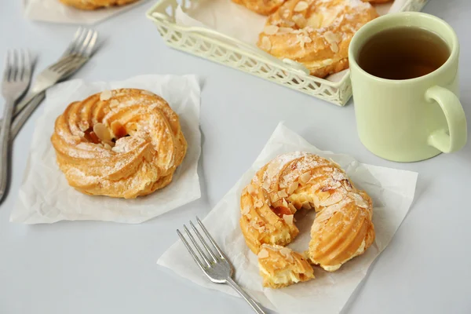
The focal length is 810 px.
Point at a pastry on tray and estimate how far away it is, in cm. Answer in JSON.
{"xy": [118, 144], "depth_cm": 67.7}
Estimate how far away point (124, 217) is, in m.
0.65
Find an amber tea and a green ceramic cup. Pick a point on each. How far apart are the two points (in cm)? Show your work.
Amber tea: at (403, 53), depth ≈ 59.7 cm
Green ceramic cup: at (408, 100), depth ≈ 56.5 cm
Difference across the image ≈ 3.6 cm
Depth difference = 59.7 - 56.5 = 3.2 cm
Distance = √(difference across the image² + depth difference²) = √(3.6² + 3.2²) = 4.8 cm
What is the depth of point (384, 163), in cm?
62.6
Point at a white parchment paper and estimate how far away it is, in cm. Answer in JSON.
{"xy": [79, 206], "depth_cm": 66.4}
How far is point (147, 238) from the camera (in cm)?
63.4
